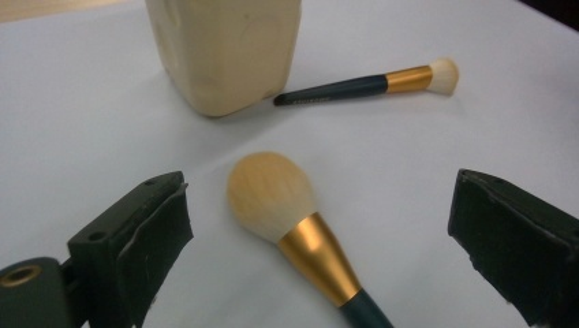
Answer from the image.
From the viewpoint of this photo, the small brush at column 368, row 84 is 9.8 in away.
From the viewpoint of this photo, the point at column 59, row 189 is 6.8 in away.
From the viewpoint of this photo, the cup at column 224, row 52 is 6.7 in away.
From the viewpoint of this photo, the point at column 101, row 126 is 7.9 in away.
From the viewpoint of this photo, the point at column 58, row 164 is 7.1 in away.
